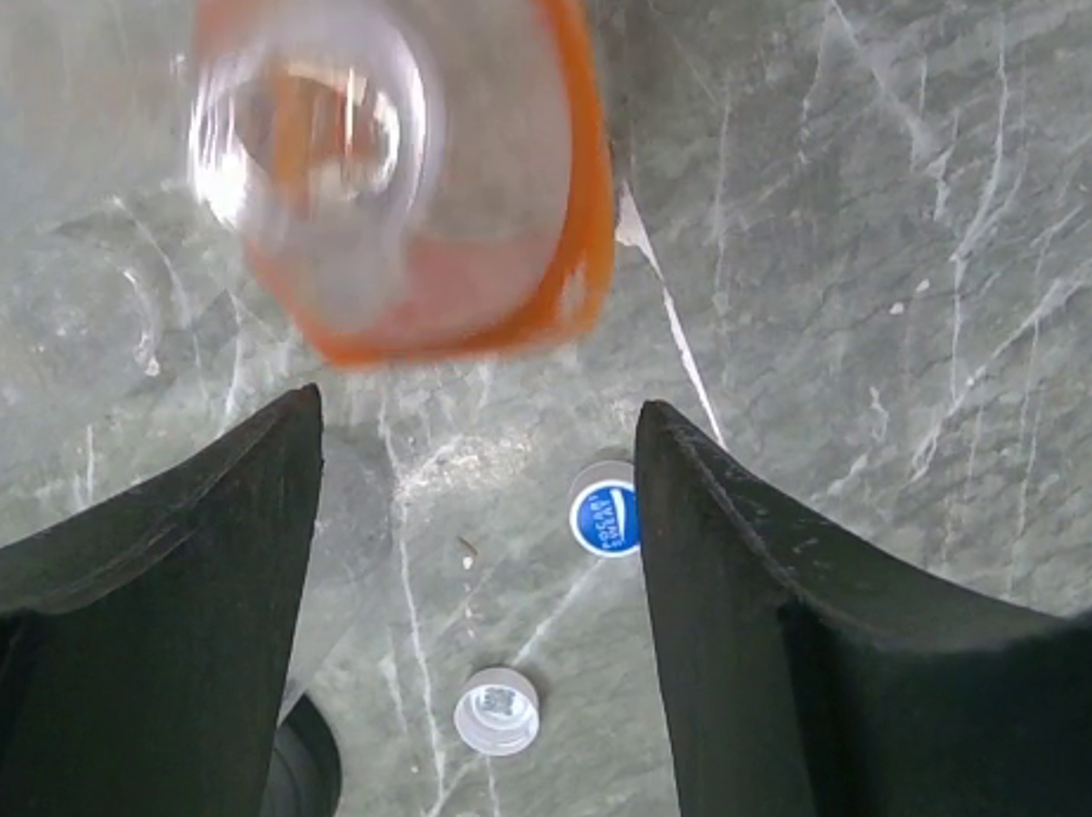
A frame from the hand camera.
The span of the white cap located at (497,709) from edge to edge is 3.2 cm.
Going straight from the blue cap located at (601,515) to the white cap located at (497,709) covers 9.9 cm.
